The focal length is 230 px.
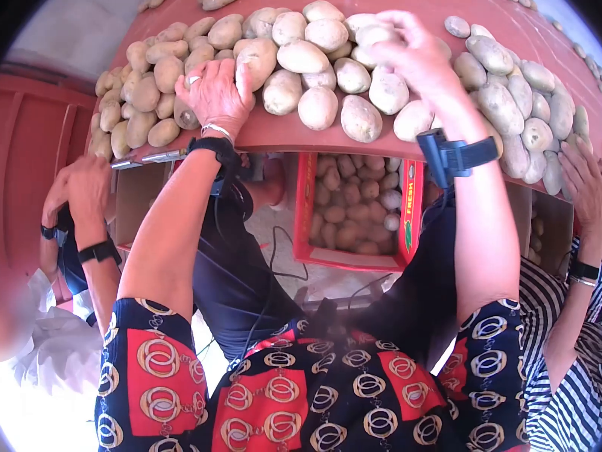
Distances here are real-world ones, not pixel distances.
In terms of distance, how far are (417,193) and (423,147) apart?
0.826 ft

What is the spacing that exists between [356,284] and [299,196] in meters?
0.390

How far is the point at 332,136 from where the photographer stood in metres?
0.305

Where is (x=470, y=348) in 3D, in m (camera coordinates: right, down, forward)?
(0.171, 0.120, 0.161)

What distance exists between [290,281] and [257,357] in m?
0.524

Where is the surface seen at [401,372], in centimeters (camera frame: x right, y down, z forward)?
(11.7, 16.7, 20.9)

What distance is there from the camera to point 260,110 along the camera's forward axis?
1.029 feet

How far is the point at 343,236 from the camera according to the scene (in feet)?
2.045

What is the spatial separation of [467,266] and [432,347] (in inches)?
6.00

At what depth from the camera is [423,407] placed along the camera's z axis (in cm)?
15.4

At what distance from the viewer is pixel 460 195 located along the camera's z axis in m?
0.201

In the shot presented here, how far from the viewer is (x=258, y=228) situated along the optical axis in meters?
0.762

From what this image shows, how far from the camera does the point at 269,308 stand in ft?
1.232

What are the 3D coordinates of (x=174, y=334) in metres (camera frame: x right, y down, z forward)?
(-0.103, 0.086, 0.153)

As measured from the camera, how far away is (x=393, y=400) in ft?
0.548

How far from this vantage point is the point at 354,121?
261 millimetres
